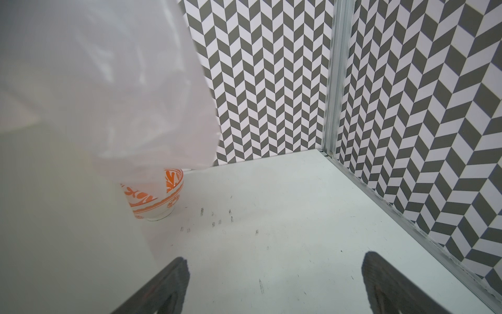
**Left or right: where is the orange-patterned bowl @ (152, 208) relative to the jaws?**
left

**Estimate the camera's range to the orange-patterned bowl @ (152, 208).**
28.4 cm

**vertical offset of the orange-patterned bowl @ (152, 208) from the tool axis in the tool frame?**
9.9 cm down

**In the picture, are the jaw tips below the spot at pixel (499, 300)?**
no

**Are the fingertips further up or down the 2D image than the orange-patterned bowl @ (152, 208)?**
down

